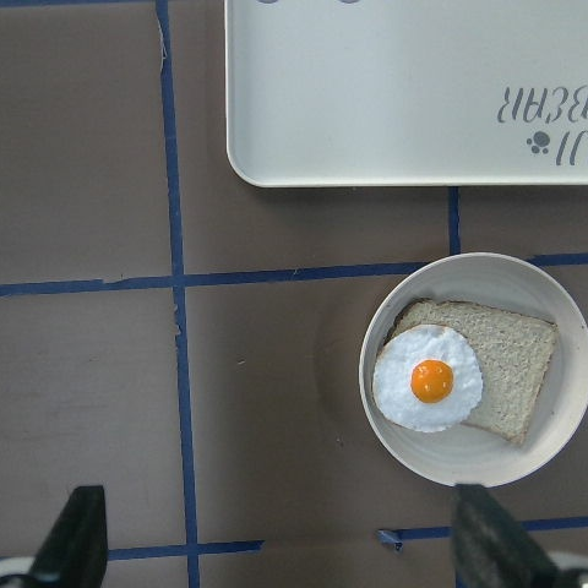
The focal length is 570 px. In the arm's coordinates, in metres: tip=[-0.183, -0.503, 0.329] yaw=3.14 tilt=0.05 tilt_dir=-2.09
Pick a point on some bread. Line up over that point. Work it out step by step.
Bread: at (513, 343)
Spot straight below the gripper: (234, 338)
Gap right in the image ≈ 0.236 m
Gap up in the image ≈ -0.005 m
Image right, in the arm's axes = (cos(yaw), sin(yaw)) = (cos(3.14), sin(3.14)) = (-1.000, 0.002)
Image up, in the arm's axes = (-sin(yaw), cos(yaw)) = (-0.002, -1.000)
Move = gap right × image right + gap up × image up = 0.236 × (-1.000, 0.002) + (-0.005) × (-0.002, -1.000) = (-0.236, 0.005) m
Goal = tip + move = (-0.183, -0.503) + (-0.236, 0.005) = (-0.419, -0.498) m
Length of the move = √((-0.236)² + 0.005²) = 0.236 m
Lined up already (within 0.02 m)? 0.236 ≥ 0.02, so no
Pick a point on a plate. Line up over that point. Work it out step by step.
Plate: at (464, 453)
Spot straight below the gripper: (234, 338)
Gap right in the image ≈ 0.200 m
Gap up in the image ≈ -0.103 m
Image right, in the arm's axes = (cos(yaw), sin(yaw)) = (cos(3.14), sin(3.14)) = (-1.000, 0.002)
Image up, in the arm's axes = (-sin(yaw), cos(yaw)) = (-0.002, -1.000)
Move = gap right × image right + gap up × image up = 0.200 × (-1.000, 0.002) + (-0.103) × (-0.002, -1.000) = (-0.200, 0.103) m
Goal = tip + move = (-0.183, -0.503) + (-0.200, 0.103) = (-0.383, -0.400) m
Length of the move = √((-0.200)² + 0.103²) = 0.225 m
Lined up already (within 0.02 m)? 0.225 ≥ 0.02, so no
